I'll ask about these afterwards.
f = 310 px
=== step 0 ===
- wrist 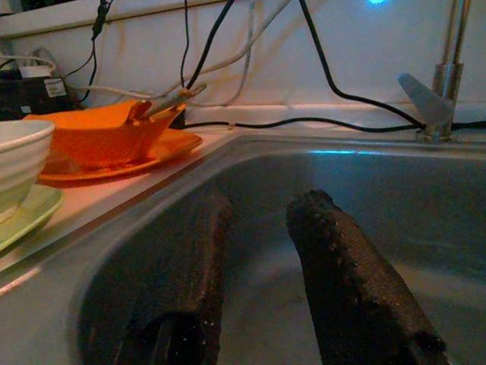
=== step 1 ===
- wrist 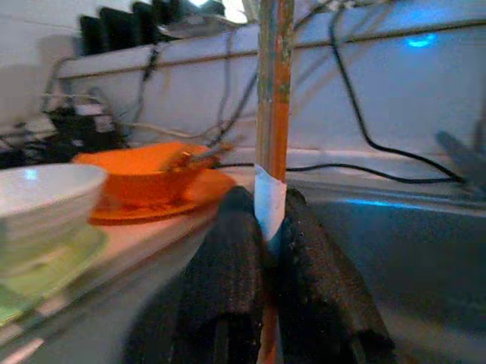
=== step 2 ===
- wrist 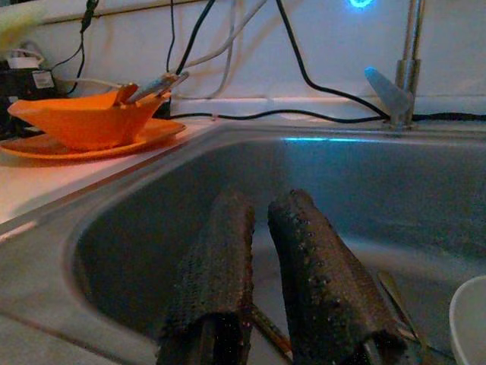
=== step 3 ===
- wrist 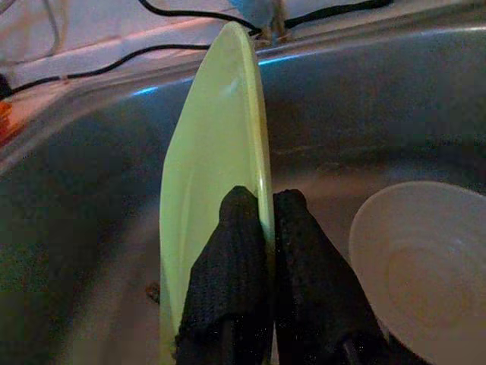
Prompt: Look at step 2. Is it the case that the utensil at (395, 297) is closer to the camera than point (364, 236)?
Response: yes

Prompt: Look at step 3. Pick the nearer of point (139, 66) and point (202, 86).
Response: point (202, 86)

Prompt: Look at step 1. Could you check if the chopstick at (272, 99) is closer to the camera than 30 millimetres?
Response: no

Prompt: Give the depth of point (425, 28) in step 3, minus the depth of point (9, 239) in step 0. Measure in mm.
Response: 92 millimetres

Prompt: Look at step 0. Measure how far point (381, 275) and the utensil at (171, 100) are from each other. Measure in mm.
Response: around 263 millimetres

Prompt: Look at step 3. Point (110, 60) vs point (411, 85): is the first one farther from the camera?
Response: yes

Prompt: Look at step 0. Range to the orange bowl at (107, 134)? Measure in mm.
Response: around 318 millimetres

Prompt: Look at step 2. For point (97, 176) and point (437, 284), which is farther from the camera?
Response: point (437, 284)

